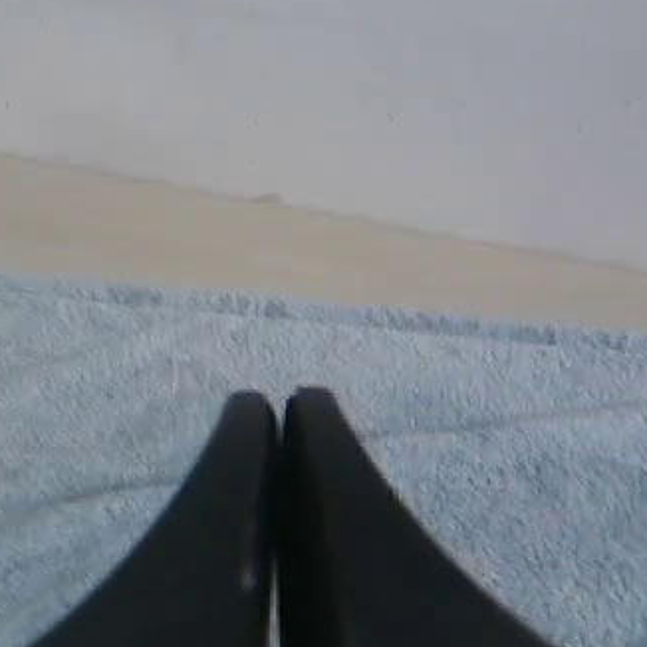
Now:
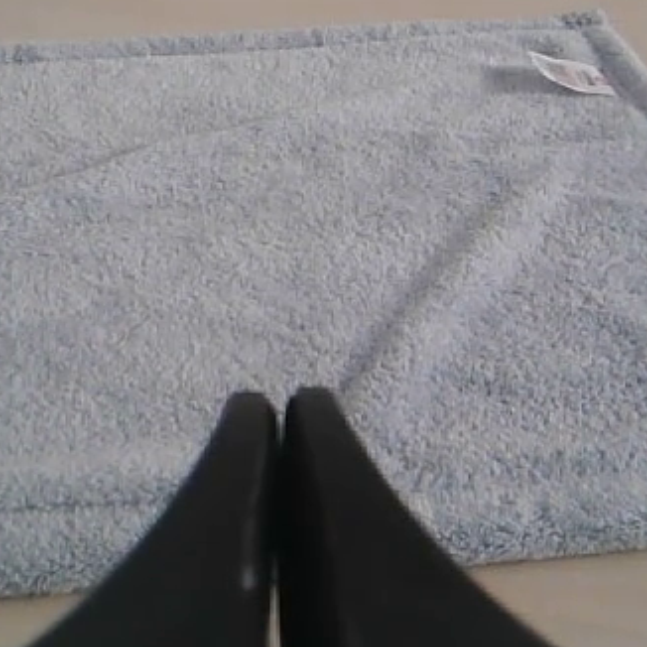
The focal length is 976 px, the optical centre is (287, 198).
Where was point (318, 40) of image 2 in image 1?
[551, 338]
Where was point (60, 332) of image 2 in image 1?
hidden
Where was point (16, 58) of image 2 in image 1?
[267, 312]
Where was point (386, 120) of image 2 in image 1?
[613, 447]
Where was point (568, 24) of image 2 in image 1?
out of view
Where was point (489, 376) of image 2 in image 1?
out of view
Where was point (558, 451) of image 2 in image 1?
out of view
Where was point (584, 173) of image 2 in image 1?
out of view
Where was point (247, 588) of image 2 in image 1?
on the gripper
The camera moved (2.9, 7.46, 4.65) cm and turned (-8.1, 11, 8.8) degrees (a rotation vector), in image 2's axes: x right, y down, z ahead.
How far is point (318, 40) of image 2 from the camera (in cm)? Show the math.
Match in image 1: (551, 338)
Lens distortion: small
With the camera's turn undone = (551, 338) rotated by (8.1, -11, -8.8) degrees = (364, 171)
Disparity in y = 171 - 40 = 131 px
Pixels from centre = 171 - 198 = -27 px
Depth = (focal length * move down - pixels from centre * move ahead) / disparity = (976 * 7.46 - (-27) * 4.65) / 131 = (7280.96 - (-125.55)) / 131 = 7406.51 / 131 = 56.5 cm
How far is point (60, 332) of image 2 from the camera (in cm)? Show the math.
Match in image 1: hidden, so can't triangulate
Estimated depth ≈ 37.1 cm
